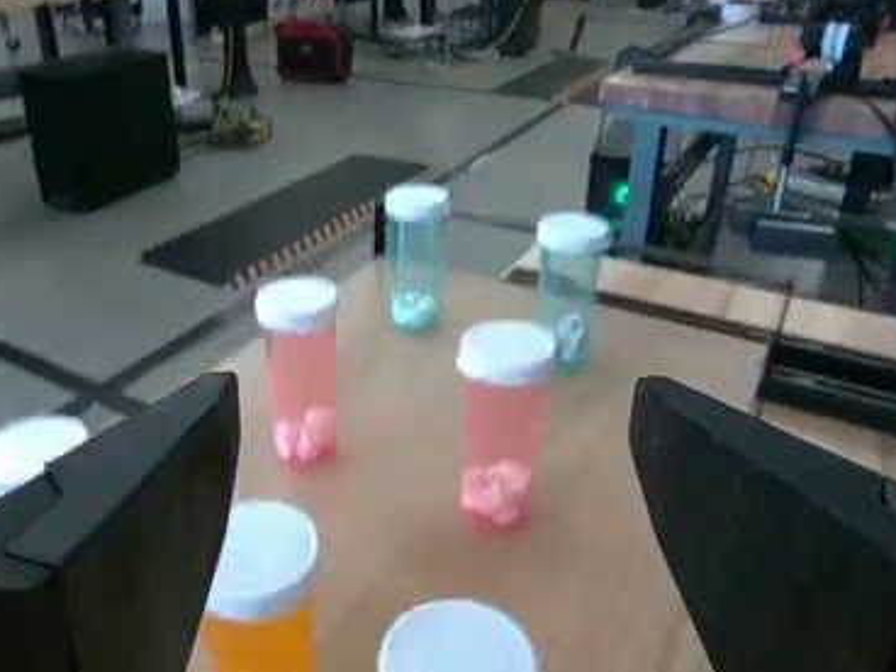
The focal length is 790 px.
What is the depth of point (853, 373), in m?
0.558
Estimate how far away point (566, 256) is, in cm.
30.5
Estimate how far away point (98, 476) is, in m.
0.073
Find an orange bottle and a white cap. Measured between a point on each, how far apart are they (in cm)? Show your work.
Orange bottle: pixel (256, 600), depth ≈ 14.7 cm
White cap: pixel (454, 656), depth ≈ 13.4 cm
Gap in the image plane ≈ 3.6 cm
Depth gap = 14.7 - 13.4 = 1.3 cm
Straight-line distance = √(gap in the image plane² + depth gap²) = √(3.6² + 1.3²) = 3.8 cm
